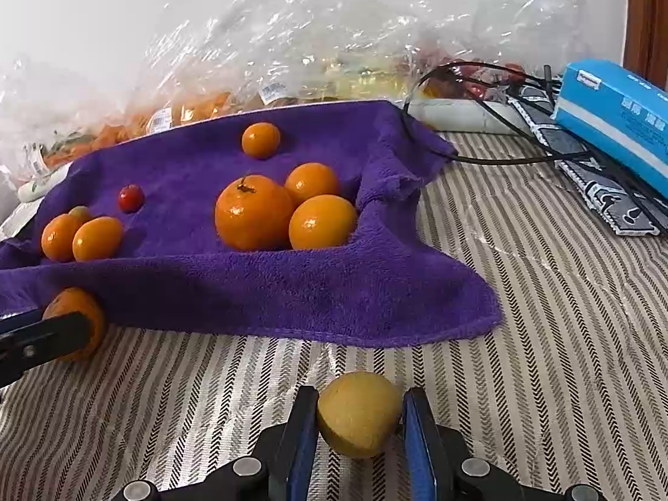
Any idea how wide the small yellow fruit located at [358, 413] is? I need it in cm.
Something like 2.5 cm.
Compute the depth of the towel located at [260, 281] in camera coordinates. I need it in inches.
Depth: 5.7 in.
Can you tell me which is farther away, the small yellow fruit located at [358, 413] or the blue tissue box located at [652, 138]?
The blue tissue box is the more distant one.
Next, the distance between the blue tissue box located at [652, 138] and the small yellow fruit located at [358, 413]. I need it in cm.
26.0 cm
